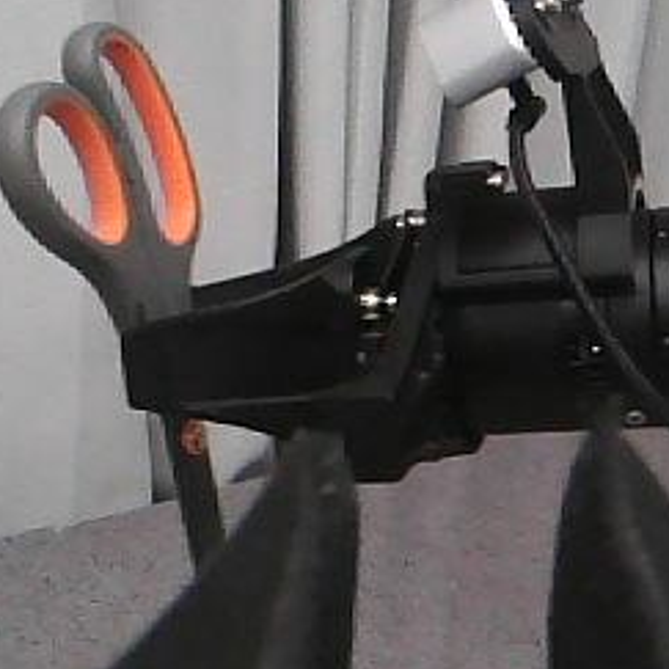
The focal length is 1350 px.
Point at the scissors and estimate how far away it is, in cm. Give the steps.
Pixel: (130, 246)
Edge pixels: (55, 83), (171, 314)
Span in the image = √((171 - 55)² + (314 - 83)²) = 258 px
True span ≈ 6.7 cm
Distance = focal length · true span / span in the image = 1350 · 6.7 / 258 = 35.1 cm
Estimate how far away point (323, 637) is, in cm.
9.6
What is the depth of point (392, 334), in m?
0.31
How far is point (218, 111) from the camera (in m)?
0.81
